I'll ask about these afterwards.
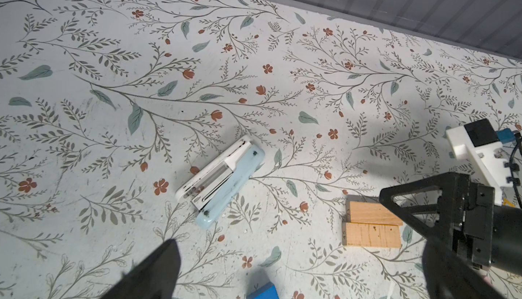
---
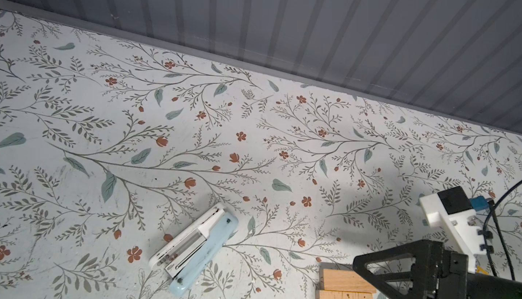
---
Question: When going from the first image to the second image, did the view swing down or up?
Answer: up

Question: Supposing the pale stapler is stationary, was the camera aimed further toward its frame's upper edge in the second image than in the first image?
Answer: yes

